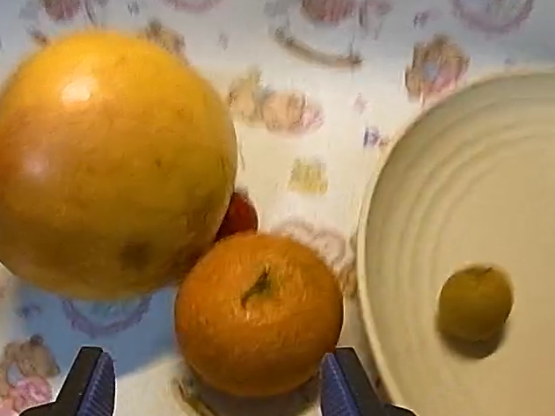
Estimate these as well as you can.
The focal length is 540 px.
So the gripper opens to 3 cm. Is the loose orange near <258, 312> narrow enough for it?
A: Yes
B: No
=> B
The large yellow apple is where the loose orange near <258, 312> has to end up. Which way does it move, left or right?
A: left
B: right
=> A
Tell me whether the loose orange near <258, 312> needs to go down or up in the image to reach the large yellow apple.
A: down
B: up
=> B
